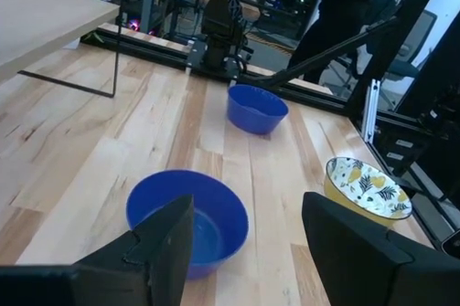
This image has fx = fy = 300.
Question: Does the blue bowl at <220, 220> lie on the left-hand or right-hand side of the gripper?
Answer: left

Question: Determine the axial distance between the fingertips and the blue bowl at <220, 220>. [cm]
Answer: 19.2

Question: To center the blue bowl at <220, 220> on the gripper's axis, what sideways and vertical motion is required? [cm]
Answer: 1.5 to the left, then 12.6 down

